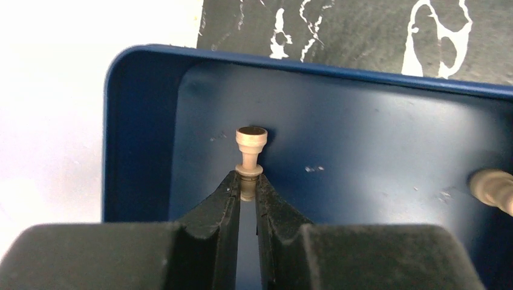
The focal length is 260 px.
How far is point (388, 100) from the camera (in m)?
0.125
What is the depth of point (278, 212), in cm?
8.7
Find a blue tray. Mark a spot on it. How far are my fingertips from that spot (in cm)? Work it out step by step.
Where the fingertips would meet: at (247, 178), depth ≈ 14.9 cm
Blue tray: at (383, 138), depth ≈ 12.9 cm
Ahead = object depth − fingertip depth = 12.9 − 14.9 = -2.0 cm
Right of the fingertips ≈ 6.8 cm
Down from the fingertips ≈ -2.2 cm
Distance = √(ahead² + right² + down²) = √((-2.0)² + 6.8² + (-2.2)²) = 7.4 cm
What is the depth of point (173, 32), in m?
0.159
